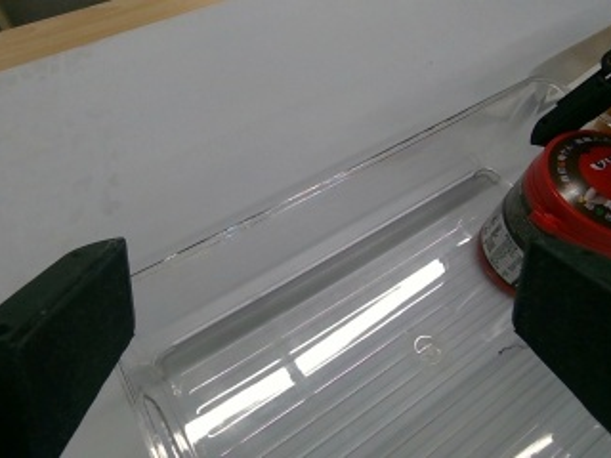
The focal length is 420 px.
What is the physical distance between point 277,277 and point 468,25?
317mm

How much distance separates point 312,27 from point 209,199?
0.698 ft

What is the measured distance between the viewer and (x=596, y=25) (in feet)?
1.334

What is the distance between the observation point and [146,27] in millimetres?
370

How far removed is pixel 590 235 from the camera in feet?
0.599

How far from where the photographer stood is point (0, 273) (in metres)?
0.232

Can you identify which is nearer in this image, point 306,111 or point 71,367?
point 71,367

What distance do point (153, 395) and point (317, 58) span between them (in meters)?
0.292

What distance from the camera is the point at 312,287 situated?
0.240 m

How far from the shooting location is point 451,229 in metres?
0.267

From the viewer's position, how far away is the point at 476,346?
0.227 meters

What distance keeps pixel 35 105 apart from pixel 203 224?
0.588 ft

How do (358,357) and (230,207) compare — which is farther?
(230,207)

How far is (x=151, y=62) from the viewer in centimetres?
34.3

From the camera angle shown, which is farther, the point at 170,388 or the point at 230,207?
the point at 230,207

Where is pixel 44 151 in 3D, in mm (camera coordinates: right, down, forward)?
(-187, -55, 284)

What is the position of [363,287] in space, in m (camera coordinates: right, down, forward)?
(0.033, 0.034, 0.242)

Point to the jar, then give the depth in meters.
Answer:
(600, 205), 0.184 meters
